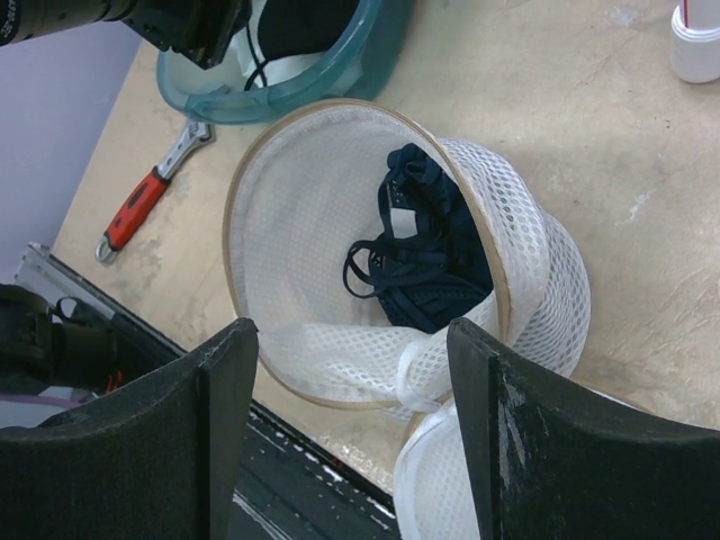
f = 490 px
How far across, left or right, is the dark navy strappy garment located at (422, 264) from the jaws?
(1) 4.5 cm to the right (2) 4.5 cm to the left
(1) 4.5 cm to the right
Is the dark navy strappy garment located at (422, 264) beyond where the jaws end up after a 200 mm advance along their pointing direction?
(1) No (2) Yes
(1) No
